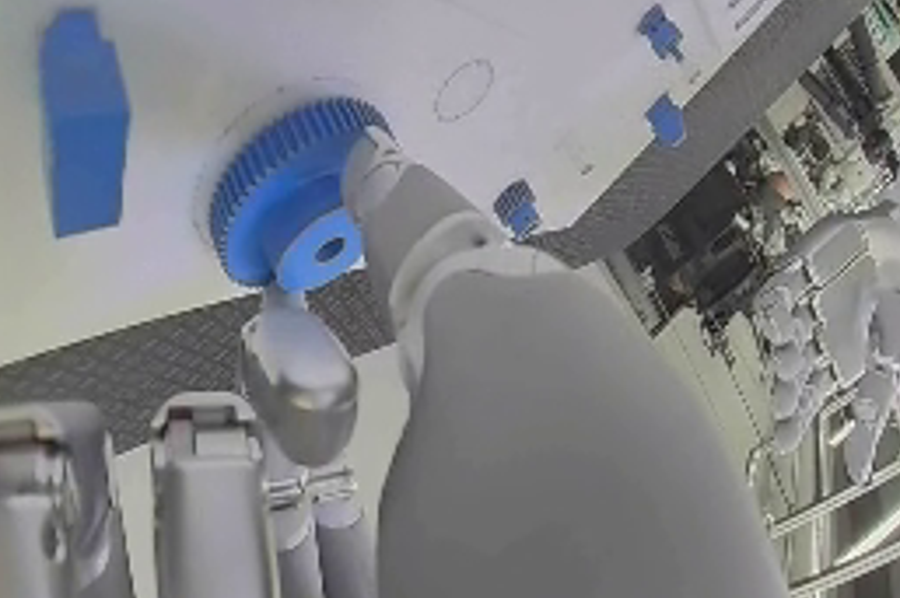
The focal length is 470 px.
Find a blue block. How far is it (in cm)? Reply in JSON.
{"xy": [85, 117], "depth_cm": 5.6}
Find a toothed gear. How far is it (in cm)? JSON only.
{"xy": [295, 187], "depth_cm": 11.9}
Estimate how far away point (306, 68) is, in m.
0.107
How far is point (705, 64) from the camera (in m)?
0.252
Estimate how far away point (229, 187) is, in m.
0.116
